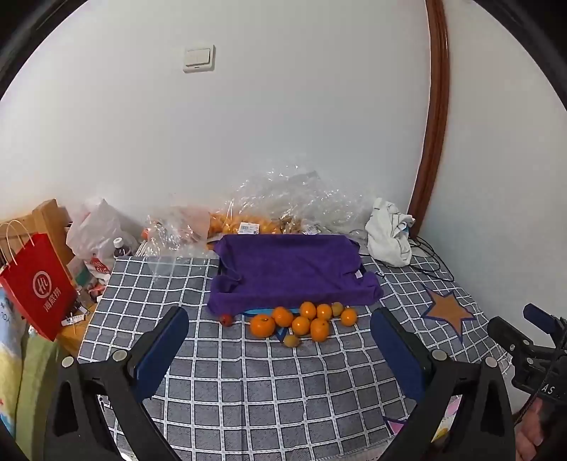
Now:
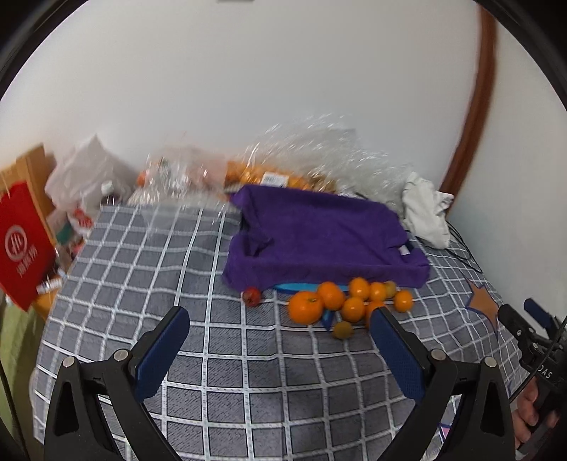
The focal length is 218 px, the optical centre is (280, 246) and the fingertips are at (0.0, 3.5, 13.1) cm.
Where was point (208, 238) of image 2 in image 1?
[197, 279]
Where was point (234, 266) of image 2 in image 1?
[214, 300]
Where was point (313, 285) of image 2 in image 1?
[272, 309]
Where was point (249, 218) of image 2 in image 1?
[226, 263]
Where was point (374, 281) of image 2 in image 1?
[321, 304]
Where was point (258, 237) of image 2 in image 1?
[231, 277]
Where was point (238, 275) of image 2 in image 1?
[216, 306]
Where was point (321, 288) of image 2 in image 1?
[274, 312]
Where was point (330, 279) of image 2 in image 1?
[282, 304]
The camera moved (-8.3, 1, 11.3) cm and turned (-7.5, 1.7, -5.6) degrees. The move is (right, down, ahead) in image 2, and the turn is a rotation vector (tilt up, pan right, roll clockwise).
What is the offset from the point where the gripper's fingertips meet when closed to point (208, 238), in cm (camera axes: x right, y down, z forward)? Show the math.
Match in image 1: (197, 279)
Lens distortion: too large to triangulate
Depth ≈ 33.2 cm
Right of the camera ≈ -11.4 cm
Down from the camera ≈ -1.3 cm
From the fingertips = (right, down, depth) − fingertips = (-11.4, -1.3, 33.2) − (0.0, 3.5, 13.1) = (-11.4, -4.8, 20.1) cm
Would closing now pinch that exact spot? no
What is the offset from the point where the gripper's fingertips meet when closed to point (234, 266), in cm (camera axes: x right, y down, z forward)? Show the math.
Match in image 1: (214, 300)
Lens distortion: too large to triangulate
Depth ≈ 27.9 cm
Right of the camera = (x − centre x) × depth ÷ focal length = (234 − 280) × 27.9 ÷ 218 = -5.9 cm
Down from the camera = (y − centre y) × depth ÷ focal length = (266 − 246) × 27.9 ÷ 218 = 2.6 cm
From the fingertips = (right, down, depth) − fingertips = (-5.9, 2.6, 27.9) − (0.0, 3.5, 13.1) = (-5.9, -0.9, 14.8) cm
Would closing now pinch that exact spot? no
